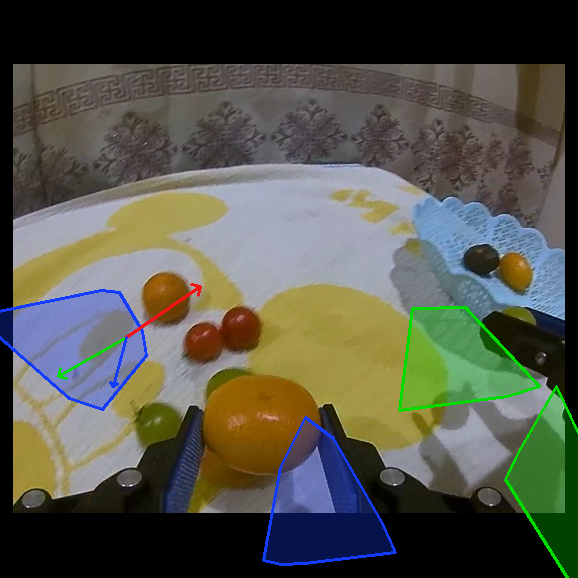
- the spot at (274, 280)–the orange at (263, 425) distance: 20.4 centimeters
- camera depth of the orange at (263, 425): 9.8 centimeters
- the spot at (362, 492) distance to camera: 6.8 centimeters
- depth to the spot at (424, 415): 19.6 centimeters
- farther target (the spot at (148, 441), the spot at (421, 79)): the spot at (421, 79)
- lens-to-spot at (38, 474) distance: 13.6 centimeters
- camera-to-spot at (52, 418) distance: 16.9 centimeters
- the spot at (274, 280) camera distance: 29.6 centimeters
